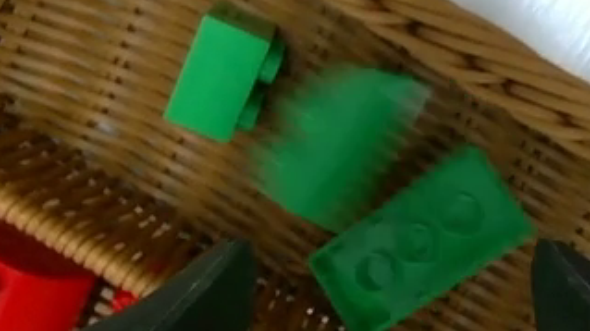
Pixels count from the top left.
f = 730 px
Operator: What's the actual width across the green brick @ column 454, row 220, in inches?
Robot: 1.2
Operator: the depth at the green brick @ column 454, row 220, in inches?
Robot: 8.0
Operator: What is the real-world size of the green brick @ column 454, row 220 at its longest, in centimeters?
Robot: 6.2
